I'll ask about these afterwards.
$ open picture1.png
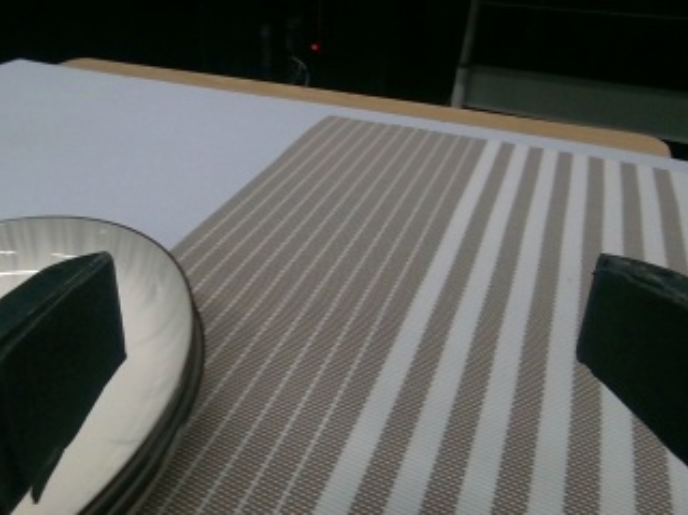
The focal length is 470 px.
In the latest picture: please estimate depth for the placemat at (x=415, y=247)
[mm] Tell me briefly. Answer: 286 mm, roughly.
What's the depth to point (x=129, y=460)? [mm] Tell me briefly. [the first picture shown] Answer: Looks like 132 mm.
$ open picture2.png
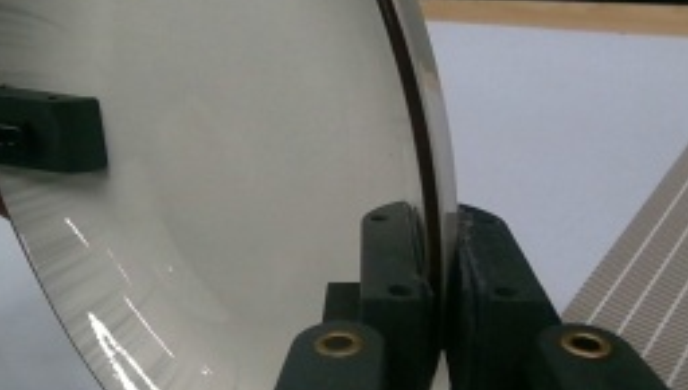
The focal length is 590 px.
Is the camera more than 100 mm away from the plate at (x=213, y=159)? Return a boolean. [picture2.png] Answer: True
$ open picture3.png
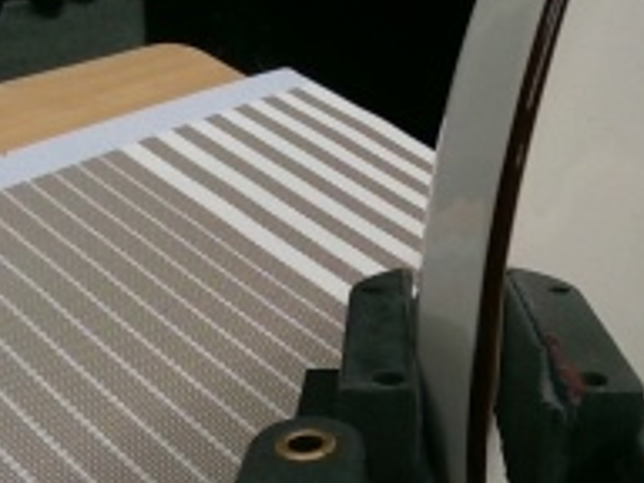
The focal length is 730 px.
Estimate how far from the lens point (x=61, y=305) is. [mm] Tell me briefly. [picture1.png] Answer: Roughly 68 mm from the viewpoint.
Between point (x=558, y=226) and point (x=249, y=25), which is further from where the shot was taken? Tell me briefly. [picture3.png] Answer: It's point (x=249, y=25).
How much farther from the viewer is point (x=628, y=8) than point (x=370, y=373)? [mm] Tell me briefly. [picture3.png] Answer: 47 mm farther.
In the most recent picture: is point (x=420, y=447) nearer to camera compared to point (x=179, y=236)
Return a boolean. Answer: True
